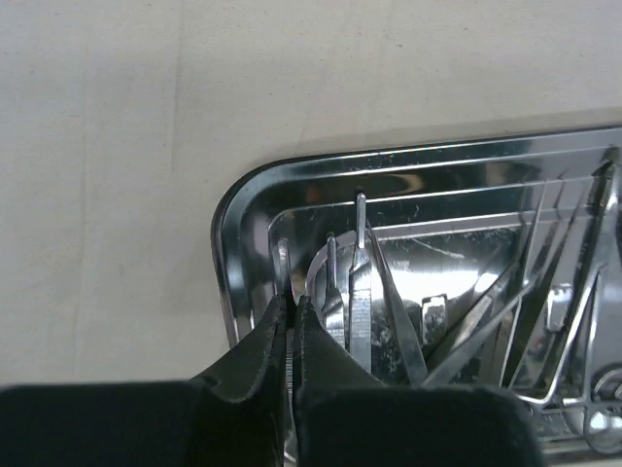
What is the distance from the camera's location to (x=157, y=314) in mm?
172

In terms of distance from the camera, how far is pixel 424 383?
0.034 metres

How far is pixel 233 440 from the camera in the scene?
1.87 inches

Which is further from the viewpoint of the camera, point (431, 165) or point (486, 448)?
point (431, 165)

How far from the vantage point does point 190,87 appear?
5.79 inches

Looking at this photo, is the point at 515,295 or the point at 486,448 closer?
the point at 486,448

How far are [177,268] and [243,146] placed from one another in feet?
0.200

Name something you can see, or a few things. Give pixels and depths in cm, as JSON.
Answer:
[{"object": "thin silver instrument", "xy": [283, 263], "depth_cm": 16.3}]

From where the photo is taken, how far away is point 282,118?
0.496ft

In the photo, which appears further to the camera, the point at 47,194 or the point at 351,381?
the point at 47,194

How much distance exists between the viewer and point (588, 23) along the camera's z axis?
14.5 cm

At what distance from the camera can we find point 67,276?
0.166m

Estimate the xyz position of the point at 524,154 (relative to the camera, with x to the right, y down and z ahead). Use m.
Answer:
(0.086, -0.034, 0.156)

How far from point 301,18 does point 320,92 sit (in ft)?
0.090

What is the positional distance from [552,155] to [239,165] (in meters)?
0.130

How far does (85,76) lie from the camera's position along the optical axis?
145mm

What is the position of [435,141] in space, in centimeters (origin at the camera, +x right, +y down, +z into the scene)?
(4.9, -3.9, 15.5)
